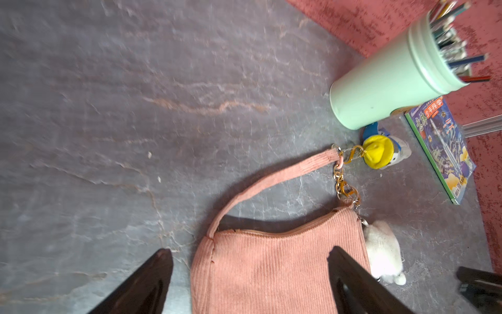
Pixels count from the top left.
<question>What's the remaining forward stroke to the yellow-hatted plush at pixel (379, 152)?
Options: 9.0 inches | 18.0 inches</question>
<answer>9.0 inches</answer>
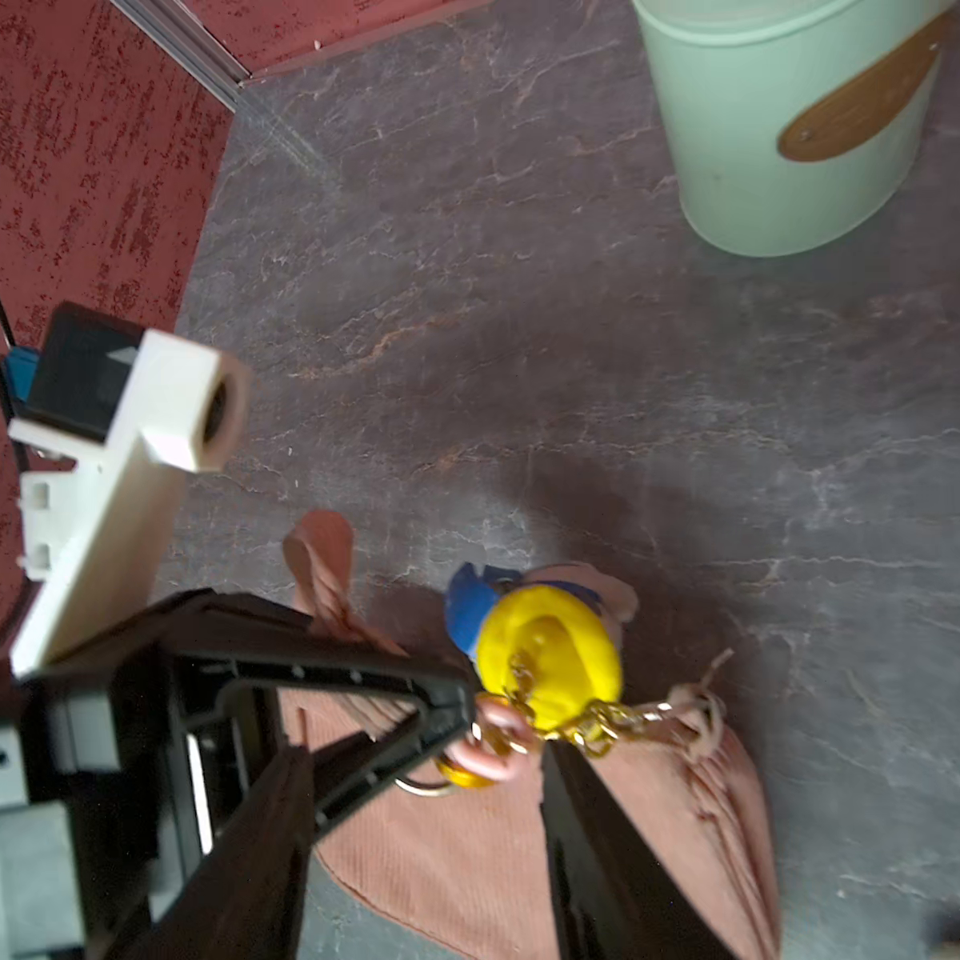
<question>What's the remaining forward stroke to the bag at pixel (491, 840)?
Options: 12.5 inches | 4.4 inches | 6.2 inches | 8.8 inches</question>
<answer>4.4 inches</answer>
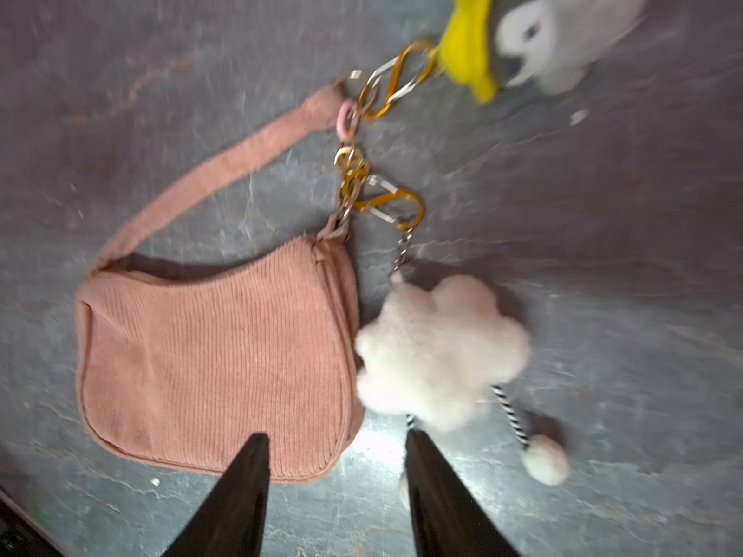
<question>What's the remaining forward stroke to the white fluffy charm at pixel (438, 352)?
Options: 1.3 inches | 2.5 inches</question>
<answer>2.5 inches</answer>
